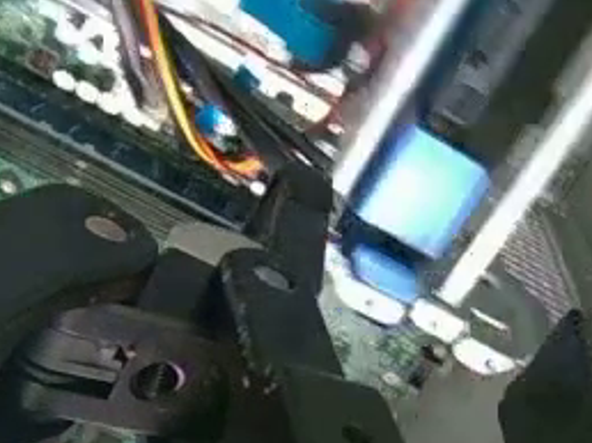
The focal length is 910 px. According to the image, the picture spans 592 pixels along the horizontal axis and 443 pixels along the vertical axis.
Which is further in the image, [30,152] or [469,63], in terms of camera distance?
[30,152]

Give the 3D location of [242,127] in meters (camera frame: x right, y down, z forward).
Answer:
(-0.017, -0.030, 0.312)

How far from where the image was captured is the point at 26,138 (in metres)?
0.37

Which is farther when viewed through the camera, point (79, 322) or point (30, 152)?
point (30, 152)

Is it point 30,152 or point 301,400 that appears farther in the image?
point 30,152

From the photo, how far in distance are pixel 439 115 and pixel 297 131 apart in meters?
0.09

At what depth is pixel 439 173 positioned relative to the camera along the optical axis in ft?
0.73

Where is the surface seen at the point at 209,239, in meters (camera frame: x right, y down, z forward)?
(-0.011, 0.003, 0.119)

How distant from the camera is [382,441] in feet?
0.28

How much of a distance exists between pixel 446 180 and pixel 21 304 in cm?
14.8

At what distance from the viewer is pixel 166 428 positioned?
0.10 metres

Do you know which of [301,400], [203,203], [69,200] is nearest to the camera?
[301,400]

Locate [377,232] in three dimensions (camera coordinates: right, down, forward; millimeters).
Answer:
(21, 3, 229)

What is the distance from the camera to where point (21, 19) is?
35.7 cm

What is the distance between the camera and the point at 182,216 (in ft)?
1.23

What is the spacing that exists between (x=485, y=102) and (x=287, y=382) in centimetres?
14.6

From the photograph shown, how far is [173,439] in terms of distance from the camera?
0.11 metres

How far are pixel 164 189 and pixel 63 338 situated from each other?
27.8 centimetres

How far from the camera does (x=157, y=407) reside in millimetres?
104

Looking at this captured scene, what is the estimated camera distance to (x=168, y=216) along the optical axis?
1.236ft

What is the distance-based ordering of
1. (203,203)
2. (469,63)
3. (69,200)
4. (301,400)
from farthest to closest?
(203,203) → (469,63) → (69,200) → (301,400)

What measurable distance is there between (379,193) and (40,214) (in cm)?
12.8

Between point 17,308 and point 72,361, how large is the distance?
0.01m
